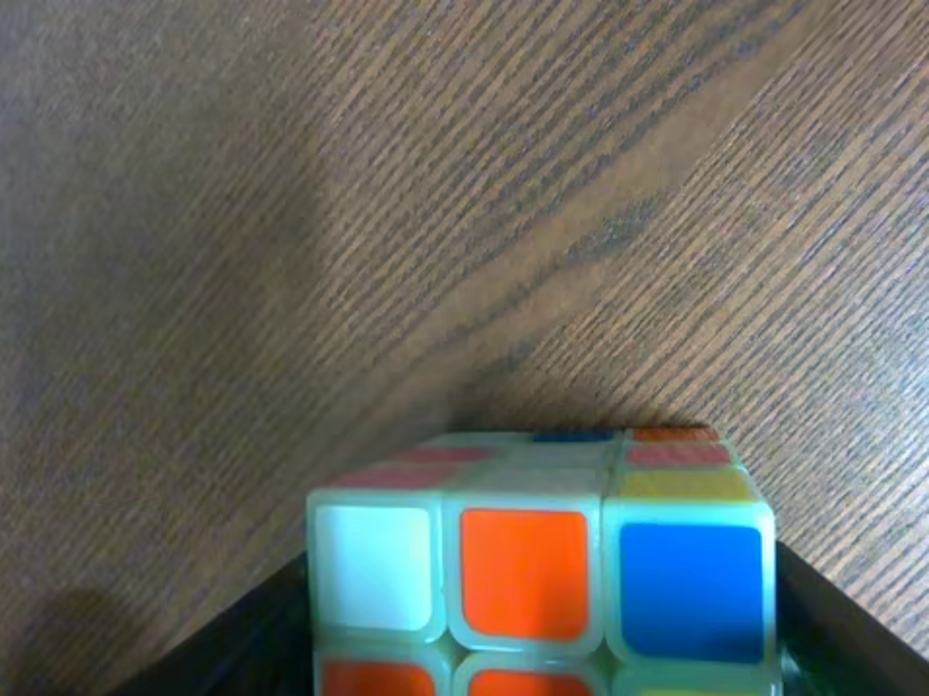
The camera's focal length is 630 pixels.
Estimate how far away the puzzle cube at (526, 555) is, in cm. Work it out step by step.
True size ≈ 1.8 cm
Edge pixels: (446, 552), (599, 559)
Size in pixels = sqrt((599 - 446)^2 + (559 - 552)^2) = 153 px
Depth = focal length * true size / size in pixels = 630 * 1.8 / 153 = 7.4 cm
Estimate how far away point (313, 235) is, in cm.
13.9
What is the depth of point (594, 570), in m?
0.07
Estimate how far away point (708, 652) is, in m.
0.07
